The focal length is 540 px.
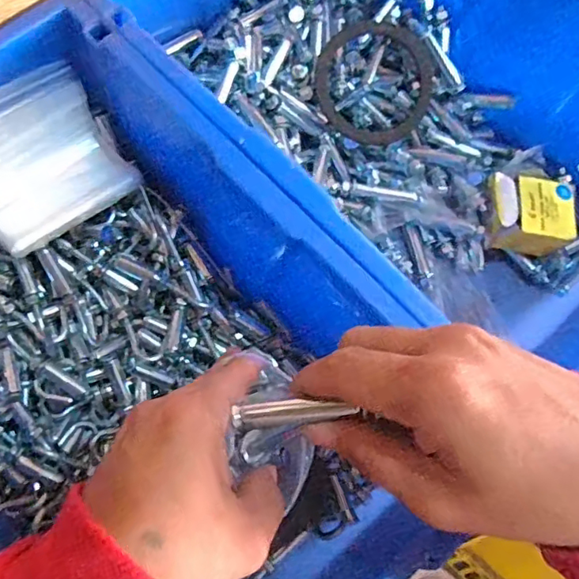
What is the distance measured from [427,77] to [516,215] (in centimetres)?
14.8

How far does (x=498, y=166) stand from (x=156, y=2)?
0.33m

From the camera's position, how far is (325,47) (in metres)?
0.52

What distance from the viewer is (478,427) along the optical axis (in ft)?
0.65

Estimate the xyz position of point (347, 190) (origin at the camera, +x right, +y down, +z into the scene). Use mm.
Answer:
(47, -84, 491)

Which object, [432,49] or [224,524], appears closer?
[224,524]

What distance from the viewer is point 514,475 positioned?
196mm

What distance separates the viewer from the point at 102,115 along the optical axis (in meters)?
0.42

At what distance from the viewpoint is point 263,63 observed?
1.611 ft

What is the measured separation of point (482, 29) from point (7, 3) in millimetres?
420

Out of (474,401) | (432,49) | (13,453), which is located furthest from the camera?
(432,49)

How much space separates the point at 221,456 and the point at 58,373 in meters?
0.18

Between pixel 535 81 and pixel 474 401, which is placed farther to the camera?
pixel 535 81

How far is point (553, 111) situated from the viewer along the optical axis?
1.806 ft

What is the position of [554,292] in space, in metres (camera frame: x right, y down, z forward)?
(0.230, 0.005, 0.527)

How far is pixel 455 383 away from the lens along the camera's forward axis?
201mm

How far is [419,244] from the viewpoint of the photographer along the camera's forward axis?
1.715 ft

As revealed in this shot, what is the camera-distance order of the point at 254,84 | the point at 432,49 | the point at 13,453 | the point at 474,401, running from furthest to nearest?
the point at 432,49, the point at 254,84, the point at 13,453, the point at 474,401

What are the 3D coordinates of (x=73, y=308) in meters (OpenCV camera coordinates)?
(-0.163, 0.015, 0.390)

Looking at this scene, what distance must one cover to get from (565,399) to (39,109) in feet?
1.23

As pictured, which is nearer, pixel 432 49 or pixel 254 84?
pixel 254 84

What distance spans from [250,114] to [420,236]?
0.19 meters

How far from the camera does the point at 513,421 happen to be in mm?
197
